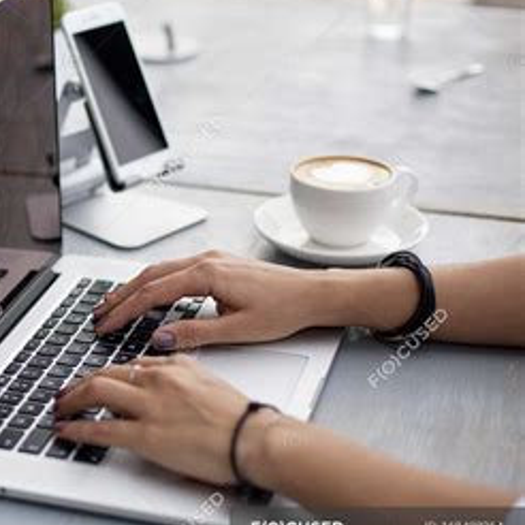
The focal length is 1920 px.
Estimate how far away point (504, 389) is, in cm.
123.3
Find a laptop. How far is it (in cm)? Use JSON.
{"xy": [3, 282], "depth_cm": 129.9}
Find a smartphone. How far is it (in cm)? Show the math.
Location: (118, 97)
Edge pixels: (88, 9), (146, 178)
Size in the image = √((146 - 88)² + (178 - 9)²) = 179 px
Actual size ≈ 13.9 cm
Depth = focal length · actual size / size in the image = 1920 · 13.9 / 179 = 149.1 cm
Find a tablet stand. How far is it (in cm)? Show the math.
Location: (107, 203)
Edge pixels: (58, 103), (156, 240)
Size in the image = √((156 - 58)² + (240 - 103)²) = 168 px
Actual size ≈ 13.1 cm
Depth = focal length · actual size / size in the image = 1920 · 13.1 / 168 = 149.7 cm
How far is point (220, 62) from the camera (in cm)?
183.1
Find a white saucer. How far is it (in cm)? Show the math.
Location: (310, 250)
Edge pixels: (255, 227), (421, 240)
Size in the image = √((421 - 255)² + (240 - 227)²) = 167 px
Actual size ≈ 12.4 cm
Depth = focal length · actual size / size in the image = 1920 · 12.4 / 167 = 142.6 cm
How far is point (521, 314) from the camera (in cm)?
126.3
